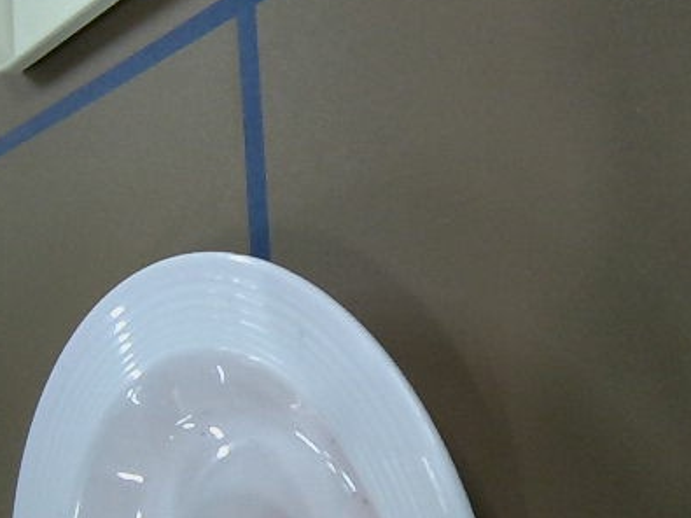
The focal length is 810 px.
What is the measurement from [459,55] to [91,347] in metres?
0.163

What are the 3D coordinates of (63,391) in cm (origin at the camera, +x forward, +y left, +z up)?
(30.1, 10.4, -4.9)

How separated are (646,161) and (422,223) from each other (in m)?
0.068

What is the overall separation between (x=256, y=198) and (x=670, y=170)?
0.487ft

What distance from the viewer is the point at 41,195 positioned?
40.2 cm

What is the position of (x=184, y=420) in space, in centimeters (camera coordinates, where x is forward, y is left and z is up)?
(28.1, 5.6, -5.6)

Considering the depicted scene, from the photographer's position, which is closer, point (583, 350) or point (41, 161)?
point (583, 350)

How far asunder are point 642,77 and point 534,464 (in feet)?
0.328

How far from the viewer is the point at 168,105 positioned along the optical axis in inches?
13.07

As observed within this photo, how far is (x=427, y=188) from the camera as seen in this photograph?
0.238 metres

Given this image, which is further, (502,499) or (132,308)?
(132,308)

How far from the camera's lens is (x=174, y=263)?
0.853 ft

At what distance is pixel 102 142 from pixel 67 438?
0.441ft

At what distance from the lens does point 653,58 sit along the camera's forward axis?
0.195 m

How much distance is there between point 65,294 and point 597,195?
0.861 ft

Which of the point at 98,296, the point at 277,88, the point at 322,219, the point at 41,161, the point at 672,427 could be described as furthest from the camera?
the point at 41,161

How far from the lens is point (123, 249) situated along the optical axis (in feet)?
1.139

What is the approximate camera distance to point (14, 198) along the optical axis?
1.381 feet

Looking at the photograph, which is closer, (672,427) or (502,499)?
(672,427)

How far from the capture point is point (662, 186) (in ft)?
0.624

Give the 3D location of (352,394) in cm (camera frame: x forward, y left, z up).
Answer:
(20.5, -0.2, -3.5)

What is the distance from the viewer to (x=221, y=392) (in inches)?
10.43

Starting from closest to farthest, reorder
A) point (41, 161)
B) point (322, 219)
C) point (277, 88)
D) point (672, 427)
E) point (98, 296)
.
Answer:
point (672, 427) → point (322, 219) → point (277, 88) → point (98, 296) → point (41, 161)
